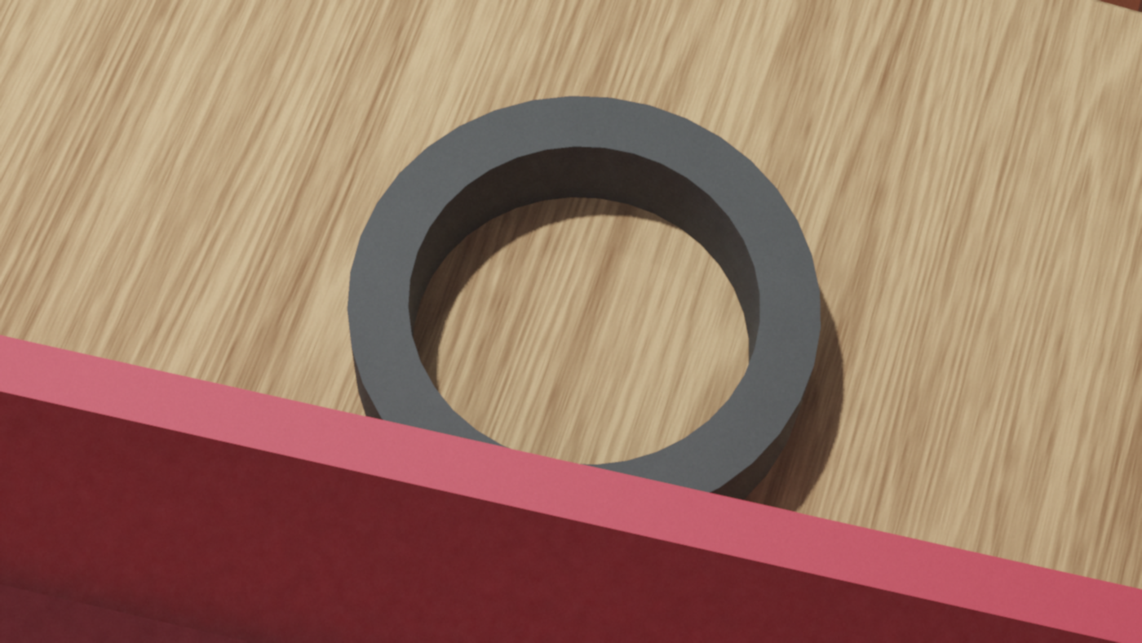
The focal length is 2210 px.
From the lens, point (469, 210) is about 49.8 cm away.
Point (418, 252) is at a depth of 48.1 cm.
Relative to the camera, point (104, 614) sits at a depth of 46.4 cm.
